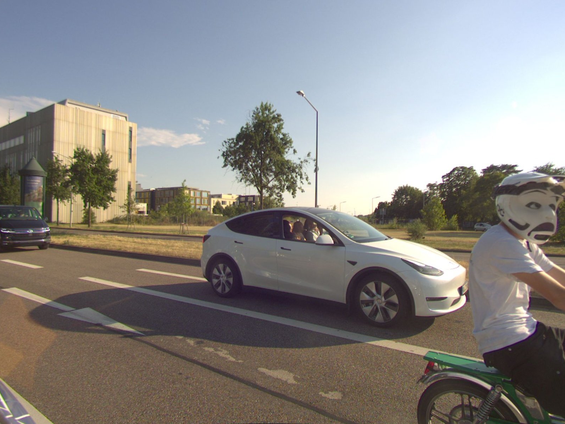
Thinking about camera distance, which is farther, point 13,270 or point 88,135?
point 88,135

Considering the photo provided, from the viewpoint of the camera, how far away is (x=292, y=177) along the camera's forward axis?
89.4 feet

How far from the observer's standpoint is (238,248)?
608 cm

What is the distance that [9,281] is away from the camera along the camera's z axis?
802 cm

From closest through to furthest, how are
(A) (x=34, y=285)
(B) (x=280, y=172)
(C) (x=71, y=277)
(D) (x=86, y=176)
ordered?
(A) (x=34, y=285) < (C) (x=71, y=277) < (B) (x=280, y=172) < (D) (x=86, y=176)

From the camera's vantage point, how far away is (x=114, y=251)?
13.4 metres

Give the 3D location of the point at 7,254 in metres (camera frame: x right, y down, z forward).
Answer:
(-11.03, 1.65, 13.88)

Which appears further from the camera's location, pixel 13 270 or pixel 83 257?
pixel 83 257

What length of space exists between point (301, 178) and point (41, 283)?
21145 millimetres

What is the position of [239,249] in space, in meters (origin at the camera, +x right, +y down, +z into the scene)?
(-0.75, 0.62, 6.08)

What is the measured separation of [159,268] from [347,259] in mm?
6638

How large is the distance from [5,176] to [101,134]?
803 inches

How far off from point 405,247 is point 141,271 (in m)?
7.18

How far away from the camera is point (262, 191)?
28987mm

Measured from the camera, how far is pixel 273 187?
96.9ft

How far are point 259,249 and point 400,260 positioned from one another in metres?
2.30

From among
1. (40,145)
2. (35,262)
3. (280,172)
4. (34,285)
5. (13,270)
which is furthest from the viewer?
(40,145)

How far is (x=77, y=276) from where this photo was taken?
861cm

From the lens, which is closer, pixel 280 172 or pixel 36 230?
pixel 36 230

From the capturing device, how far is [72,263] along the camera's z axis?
11.1 m

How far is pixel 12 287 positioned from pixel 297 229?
6.25 metres

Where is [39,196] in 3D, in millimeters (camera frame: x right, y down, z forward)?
(-16833, -1026, 23982)

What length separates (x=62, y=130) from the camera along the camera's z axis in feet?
230
